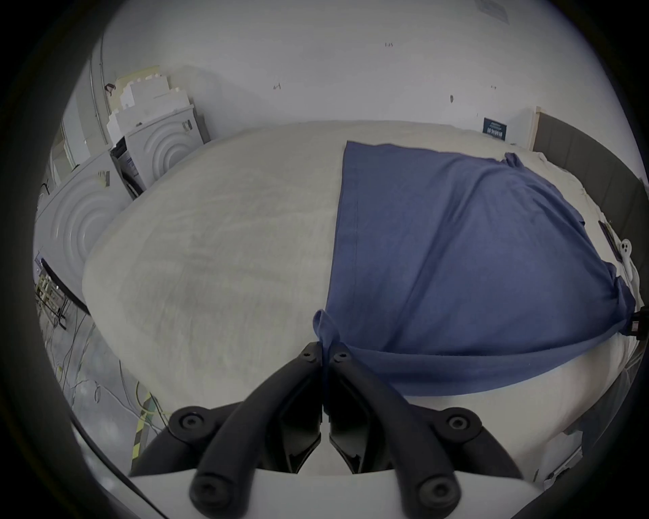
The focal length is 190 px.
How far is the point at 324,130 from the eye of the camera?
22.87 inches

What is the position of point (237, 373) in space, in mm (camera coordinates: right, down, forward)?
(-65, 85, 118)

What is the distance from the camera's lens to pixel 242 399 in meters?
0.105

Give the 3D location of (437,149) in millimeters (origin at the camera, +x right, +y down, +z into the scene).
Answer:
(292, -289, 387)

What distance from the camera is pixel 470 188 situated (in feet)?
0.757

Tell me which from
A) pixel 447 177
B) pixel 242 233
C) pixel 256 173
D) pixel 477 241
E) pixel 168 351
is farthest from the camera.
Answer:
pixel 256 173

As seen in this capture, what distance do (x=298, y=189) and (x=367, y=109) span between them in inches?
36.67

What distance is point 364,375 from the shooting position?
0.234ft

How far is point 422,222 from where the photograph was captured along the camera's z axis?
0.198m

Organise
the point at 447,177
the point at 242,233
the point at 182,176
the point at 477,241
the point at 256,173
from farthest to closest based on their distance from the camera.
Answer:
the point at 182,176, the point at 256,173, the point at 447,177, the point at 242,233, the point at 477,241

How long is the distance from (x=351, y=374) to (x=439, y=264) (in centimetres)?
13.9

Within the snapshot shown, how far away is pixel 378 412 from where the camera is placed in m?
0.050

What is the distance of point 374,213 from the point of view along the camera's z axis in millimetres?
220

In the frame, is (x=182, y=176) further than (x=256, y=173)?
Yes

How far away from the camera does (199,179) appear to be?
41.8cm

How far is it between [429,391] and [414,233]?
0.150 meters

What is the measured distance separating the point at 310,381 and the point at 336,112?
118.9 cm

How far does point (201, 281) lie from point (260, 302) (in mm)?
82

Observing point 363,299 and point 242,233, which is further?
point 242,233

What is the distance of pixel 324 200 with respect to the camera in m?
0.251

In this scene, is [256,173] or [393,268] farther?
[256,173]

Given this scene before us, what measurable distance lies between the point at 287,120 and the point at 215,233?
1083 mm

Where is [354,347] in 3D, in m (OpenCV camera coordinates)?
(0.020, 0.060, 0.121)
